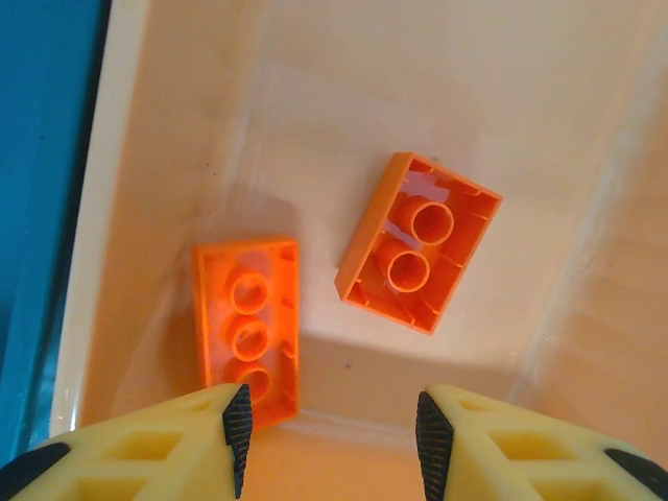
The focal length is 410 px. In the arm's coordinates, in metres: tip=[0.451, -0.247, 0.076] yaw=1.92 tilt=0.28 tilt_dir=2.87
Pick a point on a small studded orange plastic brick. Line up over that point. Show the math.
Small studded orange plastic brick: at (244, 281)
Where the gripper would land: (309, 314)
Gap right in the picture ≈ -0.021 m
Gap up in the picture ≈ 0.019 m
Picture right, in the arm's axes = (cos(yaw), sin(yaw)) = (cos(1.92), sin(1.92)) = (-0.342, 0.940)
Picture up, in the arm's axes = (-sin(yaw), cos(yaw)) = (-0.940, -0.342)
Move = gap right · picture right + gap up · picture up = -0.021 · (-0.342, 0.940) + 0.019 · (-0.940, -0.342) = (-0.011, -0.026) m
Target = tip + move = (0.451, -0.247) + (-0.011, -0.026) = (0.440, -0.273) m
Distance to move = √((-0.011)² + (-0.026)²) = 0.028 m
Lined up before moving (within 0.02 m)? 0.028 ≥ 0.02, so no
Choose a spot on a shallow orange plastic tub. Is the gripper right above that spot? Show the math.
Shallow orange plastic tub: at (254, 119)
Where the gripper would land: (309, 314)
Gap right in the picture ≈ -0.015 m
Gap up in the picture ≈ 0.067 m
Picture right, in the arm's axes = (cos(yaw), sin(yaw)) = (cos(1.92), sin(1.92)) = (-0.342, 0.940)
Picture up, in the arm's axes = (-sin(yaw), cos(yaw)) = (-0.940, -0.342)
Move = gap right · picture right + gap up · picture up = -0.015 · (-0.342, 0.940) + 0.067 · (-0.940, -0.342) = (-0.058, -0.037) m
Target = tip + move = (0.451, -0.247) + (-0.058, -0.037) = (0.393, -0.284) m
Distance to move = √((-0.058)² + (-0.037)²) = 0.069 m
Lined up (within 0.02 m)? 0.069 ≥ 0.02, so no
